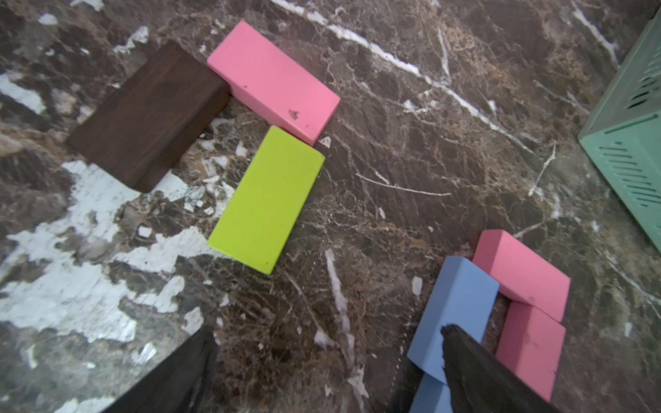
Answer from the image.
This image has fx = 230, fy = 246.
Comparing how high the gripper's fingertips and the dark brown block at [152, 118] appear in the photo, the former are lower.
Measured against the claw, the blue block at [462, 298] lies right.
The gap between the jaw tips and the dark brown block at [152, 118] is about 4.5 inches.
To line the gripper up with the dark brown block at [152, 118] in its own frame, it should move 3.0 inches to the left and 3.0 inches up.
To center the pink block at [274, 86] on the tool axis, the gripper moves 1.1 inches to the left and 3.4 inches up.
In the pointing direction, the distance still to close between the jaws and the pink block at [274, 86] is 2.5 inches.
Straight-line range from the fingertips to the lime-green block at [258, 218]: 2.2 inches.
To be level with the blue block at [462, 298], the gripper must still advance 1.2 inches.
